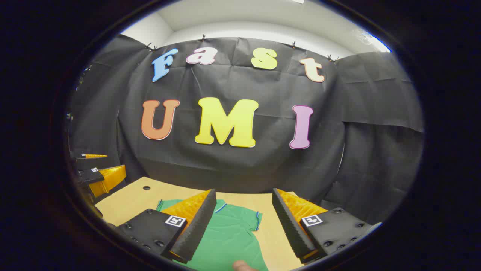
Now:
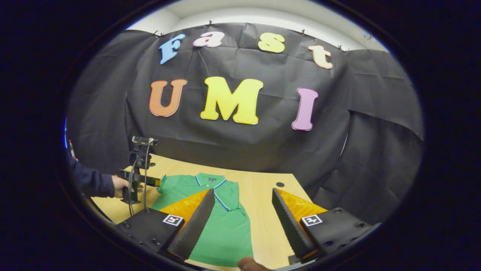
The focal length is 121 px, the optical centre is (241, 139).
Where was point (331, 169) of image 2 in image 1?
[331, 182]
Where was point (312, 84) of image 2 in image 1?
[306, 100]
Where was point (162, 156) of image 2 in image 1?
[157, 179]
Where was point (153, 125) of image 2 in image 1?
[146, 148]
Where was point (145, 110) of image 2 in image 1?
[137, 132]
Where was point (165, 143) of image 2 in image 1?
[159, 168]
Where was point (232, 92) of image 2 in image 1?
[227, 114]
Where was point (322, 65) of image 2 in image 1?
[314, 79]
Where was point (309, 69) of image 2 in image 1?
[302, 84]
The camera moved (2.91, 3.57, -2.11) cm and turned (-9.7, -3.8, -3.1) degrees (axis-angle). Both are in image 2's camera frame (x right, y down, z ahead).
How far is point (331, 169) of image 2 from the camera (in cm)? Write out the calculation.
Match in image 1: (331, 182)
Lens distortion: too large to triangulate
Depth ≈ 74.0 cm
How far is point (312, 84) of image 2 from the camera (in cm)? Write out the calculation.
Match in image 1: (306, 100)
Lens distortion: too large to triangulate
Depth ≈ 64.4 cm
